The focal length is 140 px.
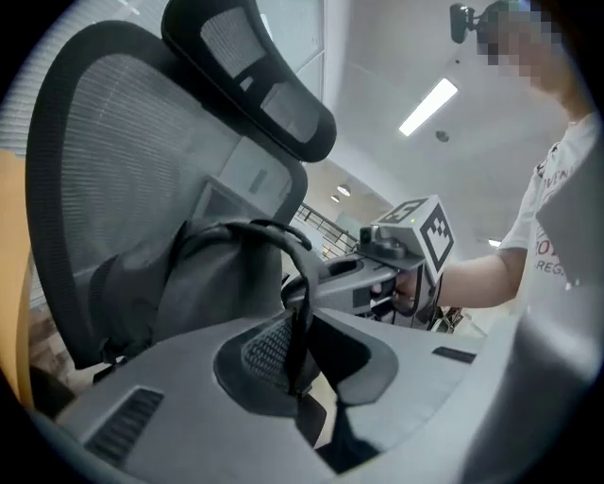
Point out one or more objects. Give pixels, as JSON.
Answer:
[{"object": "thin black strap", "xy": [299, 312]}]

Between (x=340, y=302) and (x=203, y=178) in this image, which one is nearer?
(x=340, y=302)

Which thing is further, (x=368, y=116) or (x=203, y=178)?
(x=368, y=116)

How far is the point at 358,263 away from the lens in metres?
0.154

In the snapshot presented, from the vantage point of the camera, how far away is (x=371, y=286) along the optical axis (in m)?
0.114

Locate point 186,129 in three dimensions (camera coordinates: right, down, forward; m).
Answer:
(-0.161, -0.154, 0.136)

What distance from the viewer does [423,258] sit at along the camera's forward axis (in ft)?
0.334

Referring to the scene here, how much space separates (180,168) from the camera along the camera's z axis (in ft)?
0.524

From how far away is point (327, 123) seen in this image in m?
0.254

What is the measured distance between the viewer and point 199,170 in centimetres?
18.7

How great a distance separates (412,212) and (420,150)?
3.763 m

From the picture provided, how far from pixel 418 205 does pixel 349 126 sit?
11.848ft

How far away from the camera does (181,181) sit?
6.65 inches

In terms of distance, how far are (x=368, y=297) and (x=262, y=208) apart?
0.981 feet

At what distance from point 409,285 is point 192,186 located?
0.321 meters

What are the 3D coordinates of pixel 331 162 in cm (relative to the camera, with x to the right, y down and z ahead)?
(68.7, -177.0, 296.2)

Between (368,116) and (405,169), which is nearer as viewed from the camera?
(368,116)

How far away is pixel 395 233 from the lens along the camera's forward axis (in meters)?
0.133
